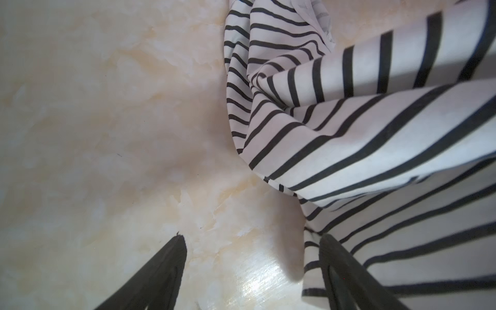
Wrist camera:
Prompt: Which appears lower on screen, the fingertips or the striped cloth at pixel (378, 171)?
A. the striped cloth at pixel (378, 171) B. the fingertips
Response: B. the fingertips

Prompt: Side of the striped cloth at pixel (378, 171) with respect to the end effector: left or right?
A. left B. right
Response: B. right

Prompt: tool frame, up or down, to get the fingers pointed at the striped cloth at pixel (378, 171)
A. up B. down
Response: A. up

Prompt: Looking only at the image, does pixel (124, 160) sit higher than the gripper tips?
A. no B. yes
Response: B. yes

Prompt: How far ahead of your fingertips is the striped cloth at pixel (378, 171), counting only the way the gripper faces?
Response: 1.8 centimetres

